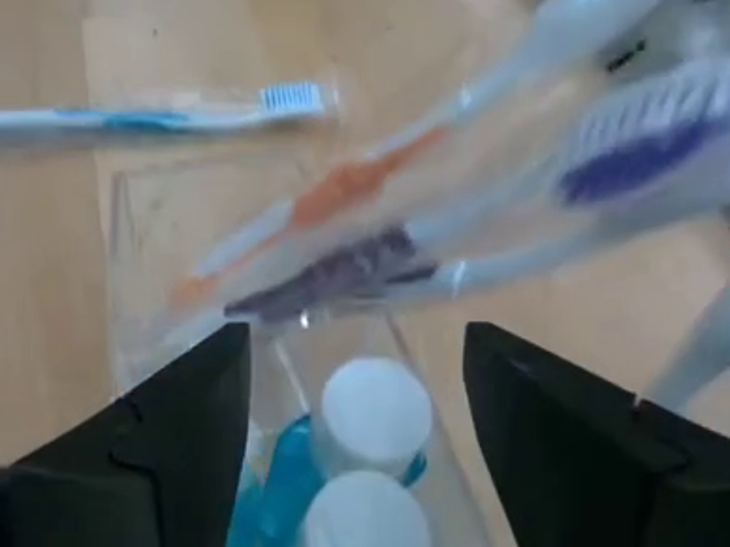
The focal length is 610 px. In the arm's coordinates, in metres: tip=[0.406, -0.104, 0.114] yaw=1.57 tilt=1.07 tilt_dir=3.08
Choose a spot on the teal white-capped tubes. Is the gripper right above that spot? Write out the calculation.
Teal white-capped tubes: at (343, 453)
Going straight down, the gripper lands at: (341, 391)
Offset right in the picture ~ 0.000 m
Offset up in the picture ~ -0.011 m
Picture right, in the arm's axes = (cos(yaw), sin(yaw)) = (cos(1.57), sin(1.57)) = (0.001, 1.000)
Picture up, in the arm's axes = (-sin(yaw), cos(yaw)) = (-1.000, 0.001)
Move = offset right * picture right + offset up * picture up = 0.000 * (0.001, 1.000) + (-0.011) * (-1.000, 0.001) = (0.011, 0.000) m
Target = tip + move = (0.406, -0.104) + (0.011, 0.000) = (0.417, -0.104) m
Length of the move = sqrt(0.011**2 + 0.000**2) = 0.011 m
Lined up (within 0.02 m)? 0.011 < 0.02, so yes
